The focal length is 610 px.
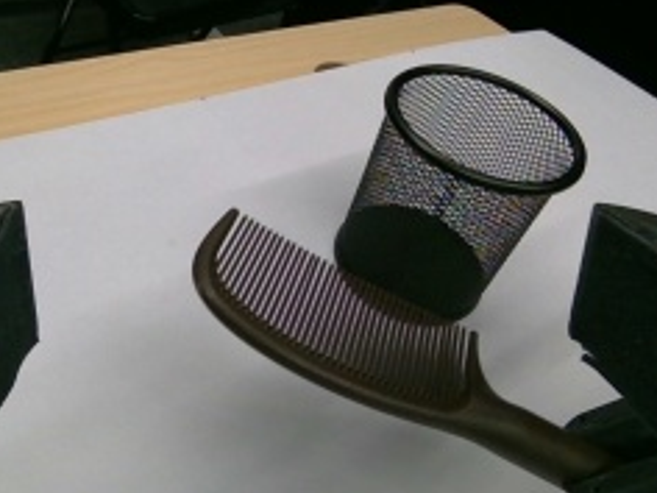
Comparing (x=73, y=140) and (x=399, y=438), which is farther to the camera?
(x=73, y=140)

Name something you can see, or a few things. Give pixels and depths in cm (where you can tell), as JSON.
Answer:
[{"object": "comb", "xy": [343, 318], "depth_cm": 21.8}, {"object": "black mesh cup", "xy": [463, 188]}]

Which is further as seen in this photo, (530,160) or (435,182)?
(530,160)

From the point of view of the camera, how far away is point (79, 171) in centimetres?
32.6

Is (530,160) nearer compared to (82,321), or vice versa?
(82,321)

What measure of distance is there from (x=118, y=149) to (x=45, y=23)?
1.474 meters

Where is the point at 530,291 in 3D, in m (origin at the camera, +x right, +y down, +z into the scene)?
(0.112, 0.025, 0.353)

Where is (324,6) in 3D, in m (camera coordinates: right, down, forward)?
(-0.013, -0.583, 1.458)

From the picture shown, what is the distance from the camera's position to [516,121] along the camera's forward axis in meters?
0.305

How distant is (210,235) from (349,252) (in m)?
0.111

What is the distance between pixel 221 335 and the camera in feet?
0.911

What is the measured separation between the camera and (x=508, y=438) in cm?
20.7

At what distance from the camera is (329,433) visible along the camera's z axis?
26.0 cm

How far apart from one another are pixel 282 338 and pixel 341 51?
39.0 centimetres

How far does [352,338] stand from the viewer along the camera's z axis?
213 mm

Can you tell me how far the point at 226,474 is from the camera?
0.235 metres

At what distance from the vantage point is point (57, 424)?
229 mm

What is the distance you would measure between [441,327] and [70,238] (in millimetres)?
184
